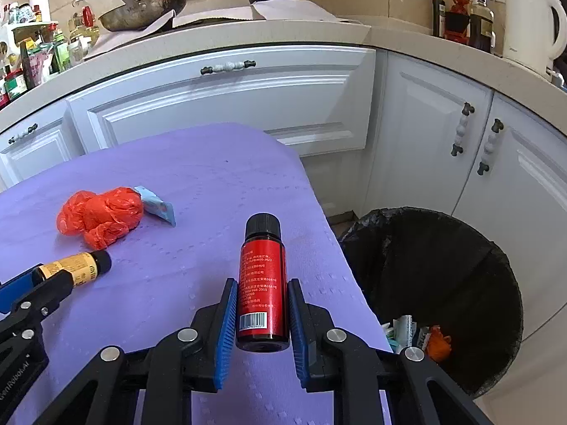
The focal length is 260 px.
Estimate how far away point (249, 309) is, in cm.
10.3
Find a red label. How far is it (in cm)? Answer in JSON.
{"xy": [262, 284], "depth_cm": 11.0}
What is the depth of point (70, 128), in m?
0.493
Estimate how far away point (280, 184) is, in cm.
25.2
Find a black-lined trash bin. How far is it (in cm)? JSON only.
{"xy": [442, 288], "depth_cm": 32.4}
